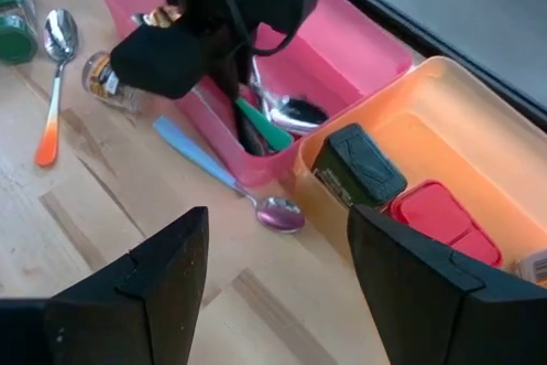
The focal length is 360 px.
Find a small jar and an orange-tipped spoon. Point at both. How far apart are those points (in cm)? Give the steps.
Small jar: pixel (120, 96), depth: about 31.3 cm
Orange-tipped spoon: pixel (59, 27), depth: about 35.0 cm
Offset across the image: about 10.6 cm
Depth offset = 35.0 - 31.3 = 3.7 cm
Total distance = sqrt(offset across the image^2 + depth offset^2) = sqrt(10.6^2 + 3.7^2) = 11.2 cm
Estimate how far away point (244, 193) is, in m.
0.307
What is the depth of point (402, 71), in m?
0.338
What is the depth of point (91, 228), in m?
0.281
